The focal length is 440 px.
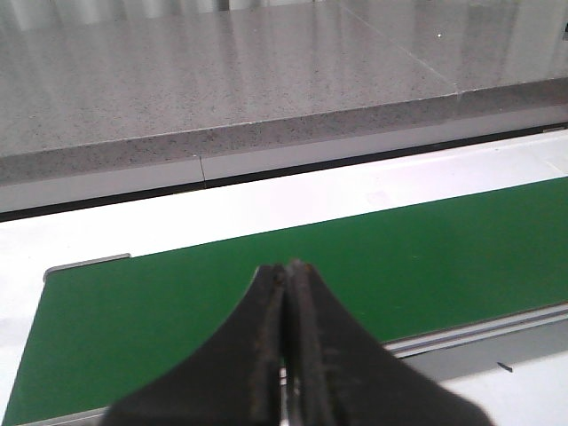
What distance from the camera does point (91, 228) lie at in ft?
1.89

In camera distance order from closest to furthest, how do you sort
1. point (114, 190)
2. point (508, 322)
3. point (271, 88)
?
point (508, 322)
point (114, 190)
point (271, 88)

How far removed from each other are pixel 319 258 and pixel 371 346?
34.7 cm

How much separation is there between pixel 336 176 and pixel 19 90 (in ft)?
1.80

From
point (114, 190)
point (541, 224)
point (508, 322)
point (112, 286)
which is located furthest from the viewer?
point (114, 190)

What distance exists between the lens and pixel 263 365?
0.215 feet

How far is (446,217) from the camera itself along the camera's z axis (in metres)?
0.46

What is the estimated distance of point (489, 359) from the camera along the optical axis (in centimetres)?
39.6

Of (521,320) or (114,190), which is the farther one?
(114,190)

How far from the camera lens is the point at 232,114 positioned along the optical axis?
625 millimetres

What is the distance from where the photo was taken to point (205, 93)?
0.69 metres

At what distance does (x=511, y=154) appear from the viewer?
670 millimetres

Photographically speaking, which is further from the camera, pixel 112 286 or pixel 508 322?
pixel 112 286

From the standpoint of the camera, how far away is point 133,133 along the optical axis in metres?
0.59

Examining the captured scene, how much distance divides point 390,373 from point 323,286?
3.3 centimetres

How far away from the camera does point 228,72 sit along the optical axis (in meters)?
0.76

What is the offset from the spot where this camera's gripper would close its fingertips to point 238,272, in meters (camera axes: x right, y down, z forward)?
(-0.043, 0.040, 0.292)

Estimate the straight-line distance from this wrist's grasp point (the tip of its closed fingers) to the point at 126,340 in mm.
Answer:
282

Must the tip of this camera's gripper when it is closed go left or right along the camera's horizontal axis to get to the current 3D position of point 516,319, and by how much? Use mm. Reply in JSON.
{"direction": "right", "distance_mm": 183}

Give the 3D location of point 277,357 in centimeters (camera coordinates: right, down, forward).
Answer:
(-0.1, 2.6, 7.1)

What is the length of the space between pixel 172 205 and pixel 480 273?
400 mm

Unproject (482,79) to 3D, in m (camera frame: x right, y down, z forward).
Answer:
(0.302, -0.176, 0.672)

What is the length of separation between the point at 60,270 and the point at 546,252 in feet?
1.49

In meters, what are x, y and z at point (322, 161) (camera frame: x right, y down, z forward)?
(0.059, -0.051, 0.678)

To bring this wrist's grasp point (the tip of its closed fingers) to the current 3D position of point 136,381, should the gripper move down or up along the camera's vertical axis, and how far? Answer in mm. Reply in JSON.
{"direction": "down", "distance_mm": 104}

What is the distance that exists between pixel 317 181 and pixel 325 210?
0.07 meters

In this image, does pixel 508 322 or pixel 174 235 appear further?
pixel 174 235
